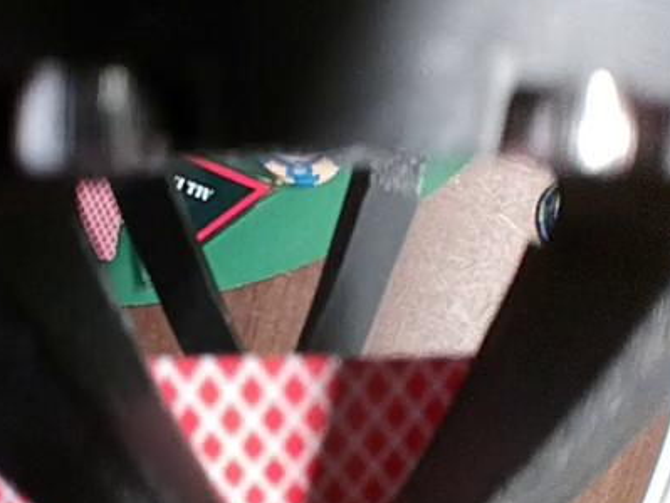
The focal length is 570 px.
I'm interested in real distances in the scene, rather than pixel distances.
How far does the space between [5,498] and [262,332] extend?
19.0cm

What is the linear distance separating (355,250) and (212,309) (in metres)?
0.028

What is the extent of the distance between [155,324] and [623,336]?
218mm

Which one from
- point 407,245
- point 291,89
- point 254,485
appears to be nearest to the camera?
point 291,89

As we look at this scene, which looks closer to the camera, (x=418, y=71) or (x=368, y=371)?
(x=418, y=71)

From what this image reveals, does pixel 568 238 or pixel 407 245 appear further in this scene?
pixel 407 245

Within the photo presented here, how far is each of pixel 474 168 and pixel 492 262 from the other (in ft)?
0.142

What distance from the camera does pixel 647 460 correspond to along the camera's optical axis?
10.35 inches

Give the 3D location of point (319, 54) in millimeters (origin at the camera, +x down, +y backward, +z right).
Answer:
(-10, -29, -1)

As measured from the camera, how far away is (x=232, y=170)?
0.734 feet

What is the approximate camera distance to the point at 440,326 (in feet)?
0.811

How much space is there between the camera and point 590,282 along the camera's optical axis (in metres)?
0.039

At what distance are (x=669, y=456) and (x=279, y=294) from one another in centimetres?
23.3

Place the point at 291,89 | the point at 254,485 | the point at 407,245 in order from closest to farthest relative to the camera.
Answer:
the point at 291,89 → the point at 254,485 → the point at 407,245

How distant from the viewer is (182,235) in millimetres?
97

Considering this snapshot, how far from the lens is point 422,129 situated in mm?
31

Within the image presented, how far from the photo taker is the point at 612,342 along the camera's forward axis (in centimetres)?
3.6

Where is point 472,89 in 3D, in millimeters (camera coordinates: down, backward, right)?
(-9, -30, 8)

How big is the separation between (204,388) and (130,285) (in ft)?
0.618

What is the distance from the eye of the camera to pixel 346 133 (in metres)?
0.030

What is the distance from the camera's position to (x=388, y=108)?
3.0 cm

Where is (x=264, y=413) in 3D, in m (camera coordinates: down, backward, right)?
(0.016, -0.052, -0.007)
